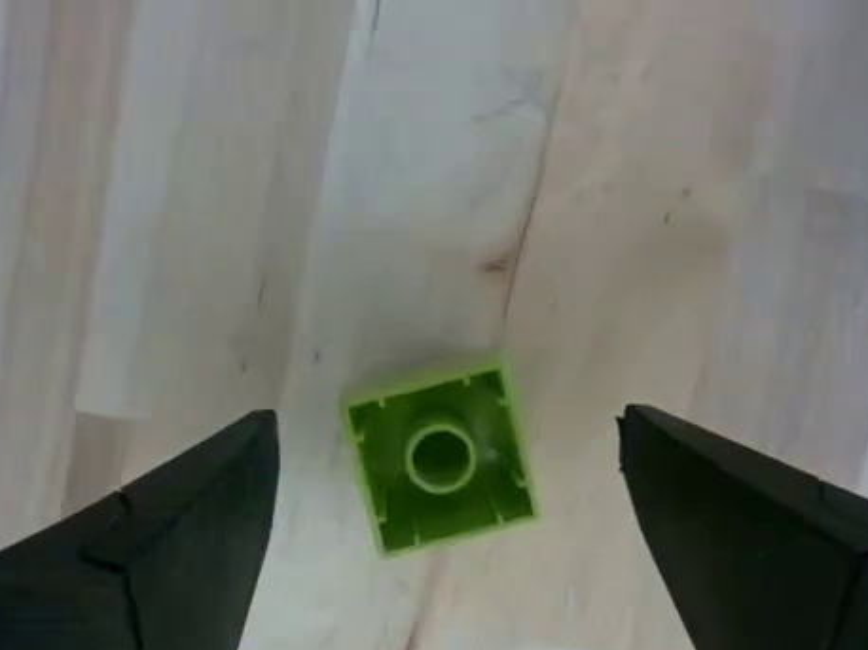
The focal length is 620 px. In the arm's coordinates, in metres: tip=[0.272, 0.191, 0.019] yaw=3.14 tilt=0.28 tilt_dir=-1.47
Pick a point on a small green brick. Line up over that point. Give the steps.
Small green brick: pixel (438, 461)
Going straight down, the gripper lands at: (464, 430)
Offset right in the picture ≈ -0.005 m
Offset up in the picture ≈ -0.006 m
Picture right, in the arm's axes = (cos(yaw), sin(yaw)) = (cos(3.14), sin(3.14)) = (-1.000, 0.002)
Picture up, in the arm's axes = (-sin(yaw), cos(yaw)) = (-0.002, -1.000)
Move = offset right × picture right + offset up × picture up = -0.005 × (-1.000, 0.002) + (-0.006) × (-0.002, -1.000) = (0.005, 0.006) m
Target = tip + move = (0.272, 0.191) + (0.005, 0.006) = (0.277, 0.197) m
Length of the move = √(0.005² + 0.006²) = 0.008 m
Lined up to begin with (within 0.02 m)? 0.008 < 0.02, so yes
